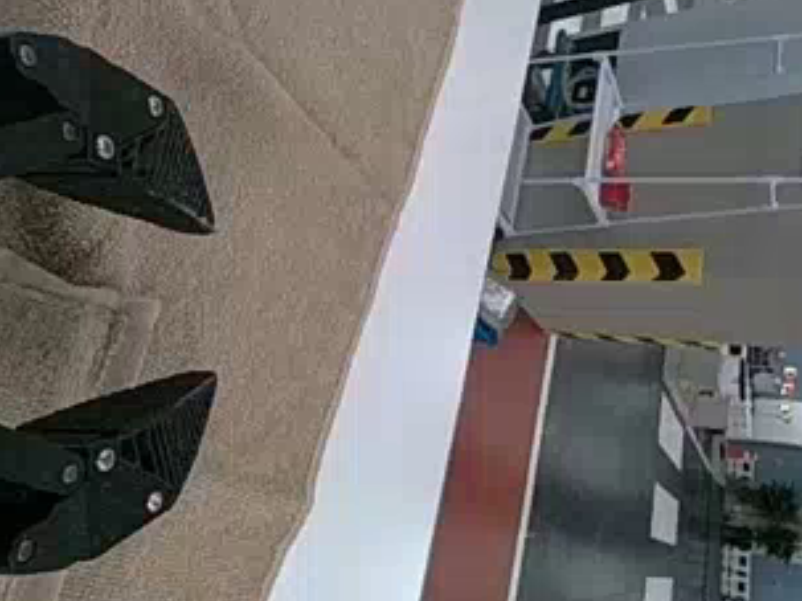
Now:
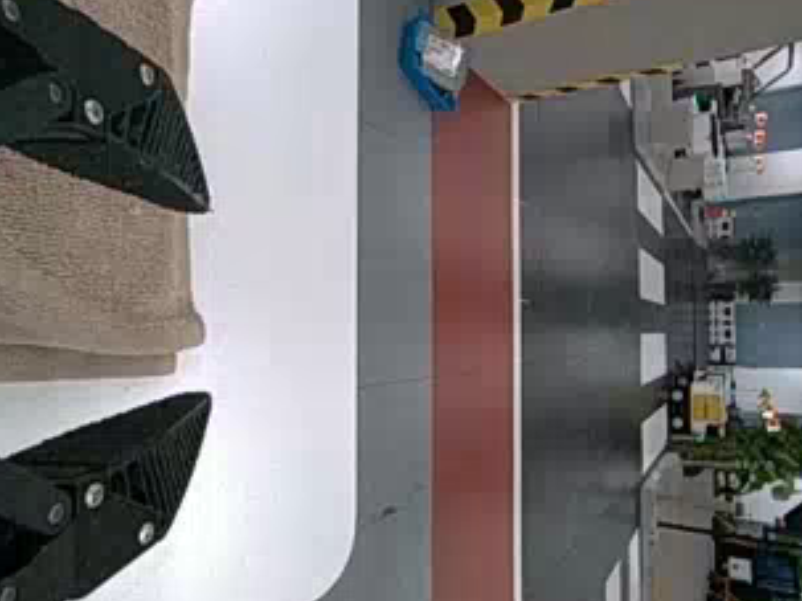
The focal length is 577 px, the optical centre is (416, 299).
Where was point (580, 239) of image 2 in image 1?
[597, 470]
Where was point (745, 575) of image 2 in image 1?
out of view
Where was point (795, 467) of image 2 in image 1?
out of view
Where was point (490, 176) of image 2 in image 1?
[518, 404]
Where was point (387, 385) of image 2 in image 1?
out of view
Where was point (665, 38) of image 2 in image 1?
[706, 320]
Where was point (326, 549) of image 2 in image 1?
out of view
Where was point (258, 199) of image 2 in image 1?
out of view
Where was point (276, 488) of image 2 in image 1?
out of view
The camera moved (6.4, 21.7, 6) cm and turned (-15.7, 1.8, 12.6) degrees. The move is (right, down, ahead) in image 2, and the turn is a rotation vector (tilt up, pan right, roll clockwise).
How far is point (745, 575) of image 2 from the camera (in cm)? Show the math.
In image 1: out of view, so can't triangulate
Estimated depth ≈ 1130.0 cm
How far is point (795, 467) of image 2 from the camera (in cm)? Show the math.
In image 1: out of view, so can't triangulate
Estimated depth ≈ 737.4 cm
